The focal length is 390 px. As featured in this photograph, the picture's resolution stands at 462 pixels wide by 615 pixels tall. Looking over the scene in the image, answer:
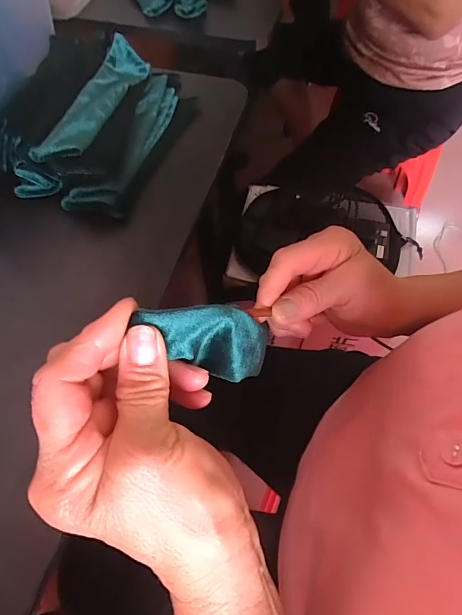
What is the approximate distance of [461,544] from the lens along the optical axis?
6.78 inches

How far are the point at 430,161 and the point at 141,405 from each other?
982 millimetres

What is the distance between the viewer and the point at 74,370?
166 mm

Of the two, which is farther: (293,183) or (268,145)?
(268,145)

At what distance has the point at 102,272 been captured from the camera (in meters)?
0.45

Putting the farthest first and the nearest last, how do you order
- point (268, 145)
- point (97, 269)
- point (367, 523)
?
point (268, 145) → point (97, 269) → point (367, 523)

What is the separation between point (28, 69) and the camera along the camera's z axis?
425mm

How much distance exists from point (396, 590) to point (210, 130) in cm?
43.3

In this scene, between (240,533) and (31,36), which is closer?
(240,533)

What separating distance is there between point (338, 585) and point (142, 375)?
16.5 centimetres

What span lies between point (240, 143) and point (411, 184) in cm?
61.1

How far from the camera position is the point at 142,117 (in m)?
0.41

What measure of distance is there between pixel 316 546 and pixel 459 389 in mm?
141

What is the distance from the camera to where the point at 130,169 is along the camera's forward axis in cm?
39.4

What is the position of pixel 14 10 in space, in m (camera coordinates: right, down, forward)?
(-0.212, -0.292, 0.386)

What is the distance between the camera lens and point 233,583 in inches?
6.66

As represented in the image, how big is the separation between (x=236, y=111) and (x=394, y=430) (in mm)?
372

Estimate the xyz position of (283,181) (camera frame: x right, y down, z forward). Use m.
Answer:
(0.119, -0.289, 0.901)

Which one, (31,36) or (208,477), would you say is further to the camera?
(31,36)

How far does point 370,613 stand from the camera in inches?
7.47

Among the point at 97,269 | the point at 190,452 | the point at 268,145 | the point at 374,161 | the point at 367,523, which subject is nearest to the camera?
the point at 190,452

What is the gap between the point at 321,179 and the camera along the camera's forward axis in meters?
0.88

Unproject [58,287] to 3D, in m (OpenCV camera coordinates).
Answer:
(-0.194, -0.022, 0.442)
